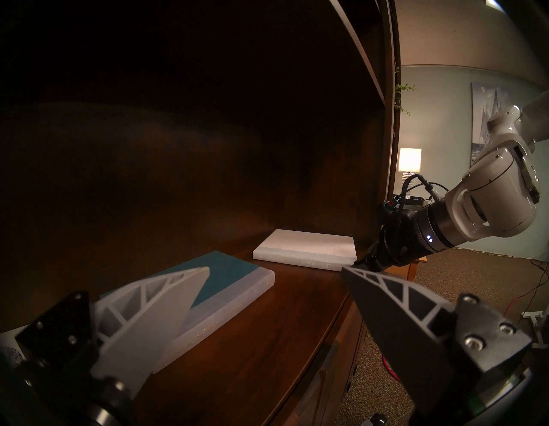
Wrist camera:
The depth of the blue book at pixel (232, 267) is 0.39 meters.
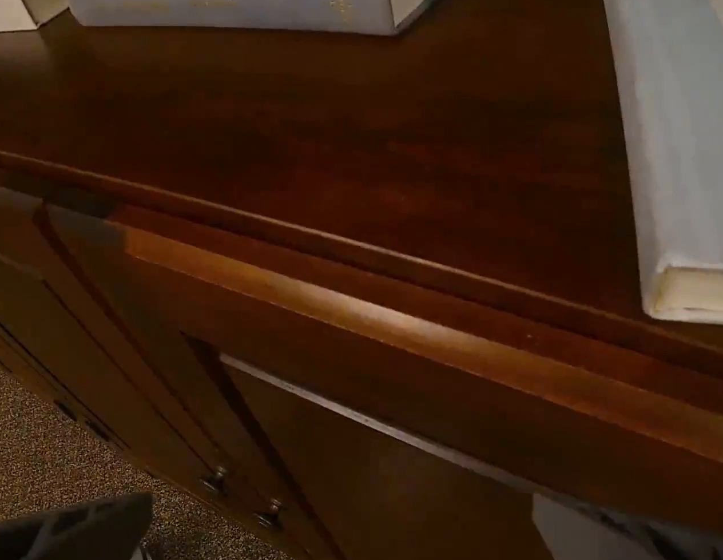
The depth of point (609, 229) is 0.16 meters.
